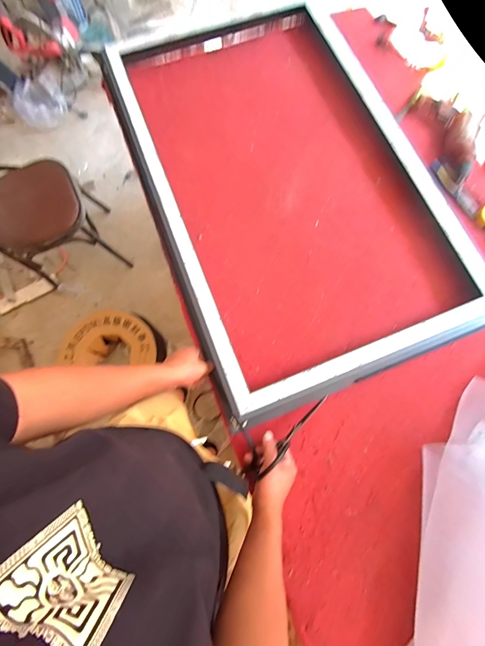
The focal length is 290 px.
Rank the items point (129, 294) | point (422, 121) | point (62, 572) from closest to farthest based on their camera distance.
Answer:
1. point (62, 572)
2. point (422, 121)
3. point (129, 294)

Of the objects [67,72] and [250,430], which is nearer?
[250,430]

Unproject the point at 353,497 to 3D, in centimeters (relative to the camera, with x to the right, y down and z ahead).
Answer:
(24.1, 37.9, 61.6)

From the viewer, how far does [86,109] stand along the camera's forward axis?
1794 millimetres

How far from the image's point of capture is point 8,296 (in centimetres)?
159.0

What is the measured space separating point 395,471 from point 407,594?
0.725 ft

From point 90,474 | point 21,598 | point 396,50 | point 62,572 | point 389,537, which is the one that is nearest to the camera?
point 21,598

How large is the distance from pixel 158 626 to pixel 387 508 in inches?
22.11

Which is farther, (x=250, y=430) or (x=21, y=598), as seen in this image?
(x=250, y=430)

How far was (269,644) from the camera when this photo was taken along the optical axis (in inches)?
14.52

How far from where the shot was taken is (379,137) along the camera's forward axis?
809 millimetres

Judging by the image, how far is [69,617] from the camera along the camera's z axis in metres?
0.19

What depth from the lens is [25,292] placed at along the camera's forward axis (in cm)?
161.8

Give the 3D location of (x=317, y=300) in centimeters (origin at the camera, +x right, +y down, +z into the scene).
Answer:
(19.2, -5.7, 73.1)

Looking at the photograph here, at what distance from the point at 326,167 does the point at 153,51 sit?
0.64 m

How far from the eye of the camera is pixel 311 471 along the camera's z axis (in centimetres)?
62.9

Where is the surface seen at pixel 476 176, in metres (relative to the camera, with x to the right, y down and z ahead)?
(0.671, -0.418, 0.807)

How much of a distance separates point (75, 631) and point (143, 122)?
100.8 centimetres

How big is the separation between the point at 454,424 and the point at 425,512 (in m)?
0.20

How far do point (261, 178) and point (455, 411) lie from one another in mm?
770

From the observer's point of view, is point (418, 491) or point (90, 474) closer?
point (90, 474)

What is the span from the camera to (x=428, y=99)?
839 millimetres

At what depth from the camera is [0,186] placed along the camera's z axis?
130.6 centimetres
